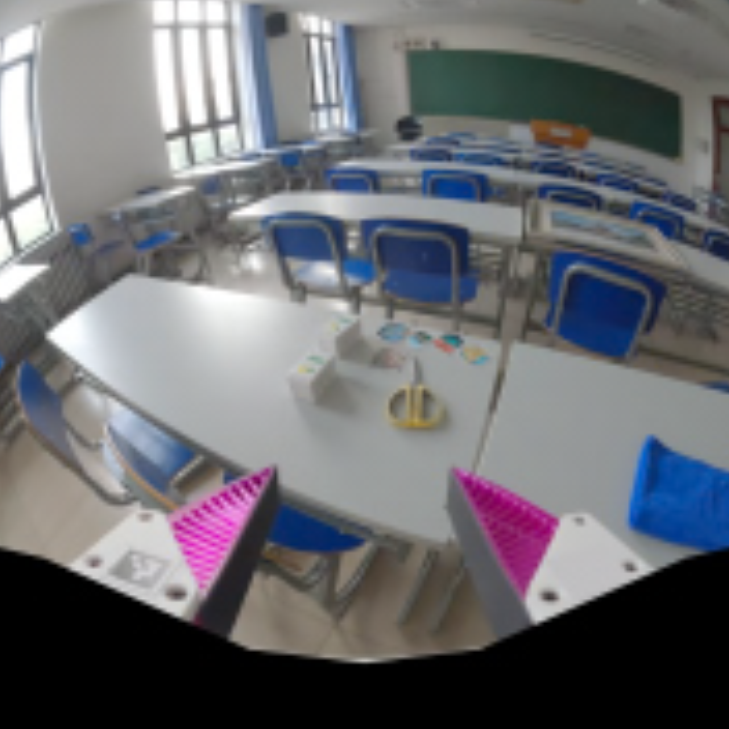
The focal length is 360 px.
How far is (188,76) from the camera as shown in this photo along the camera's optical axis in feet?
9.231

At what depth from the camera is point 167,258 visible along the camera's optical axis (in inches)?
114.61

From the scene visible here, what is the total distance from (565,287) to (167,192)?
2.871m

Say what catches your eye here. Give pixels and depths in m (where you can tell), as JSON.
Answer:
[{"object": "blue folded cloth", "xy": [689, 494]}, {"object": "green chalkboard", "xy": [544, 89], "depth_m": 4.219}]

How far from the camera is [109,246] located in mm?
2586

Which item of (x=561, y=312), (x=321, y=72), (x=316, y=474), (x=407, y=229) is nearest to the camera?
(x=316, y=474)

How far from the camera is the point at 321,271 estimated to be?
1.700m

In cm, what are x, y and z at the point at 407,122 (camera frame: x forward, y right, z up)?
(507.8, 73.8, 404.3)

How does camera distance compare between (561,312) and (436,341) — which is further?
(561,312)

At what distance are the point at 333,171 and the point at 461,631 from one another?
2403 millimetres

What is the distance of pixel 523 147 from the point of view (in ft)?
9.867

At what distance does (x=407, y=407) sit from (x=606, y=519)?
33.2 centimetres

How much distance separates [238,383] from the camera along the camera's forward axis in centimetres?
60.8

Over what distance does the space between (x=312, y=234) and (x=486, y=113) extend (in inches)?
230.74

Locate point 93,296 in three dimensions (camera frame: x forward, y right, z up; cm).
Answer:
(268.4, -259.1, 58.7)

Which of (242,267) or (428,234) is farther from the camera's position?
(242,267)

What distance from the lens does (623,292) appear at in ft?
2.735

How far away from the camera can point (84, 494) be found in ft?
4.045
